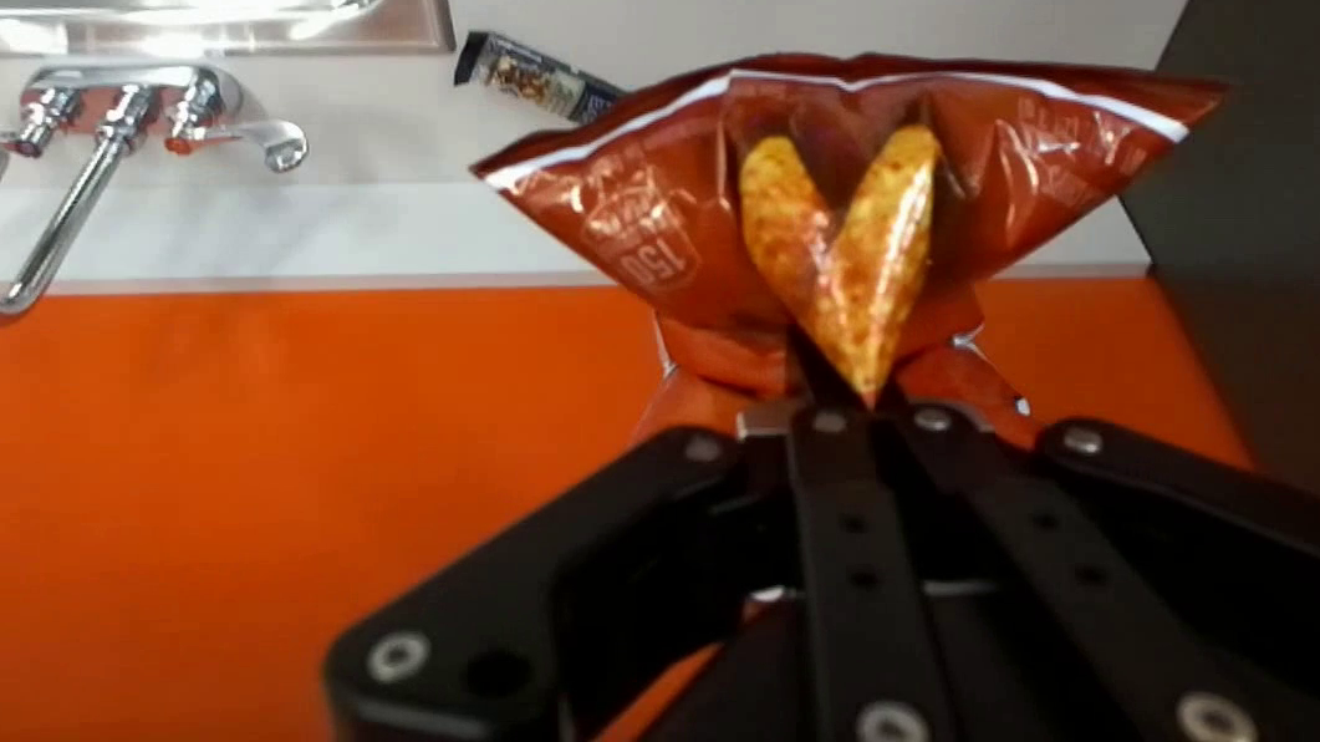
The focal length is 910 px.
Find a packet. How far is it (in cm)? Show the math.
Position in the image: (803, 189)
Edge pixels: (834, 365), (852, 58)
Size in the image = sqrt((852 - 834)^2 + (365 - 58)^2) = 308 px
Physical size ≈ 5.1 cm
Depth = focal length * physical size / size in the image = 910 * 5.1 / 308 = 15.1 cm
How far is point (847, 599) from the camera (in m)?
0.086
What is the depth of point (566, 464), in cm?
61.7
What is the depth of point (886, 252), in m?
0.137
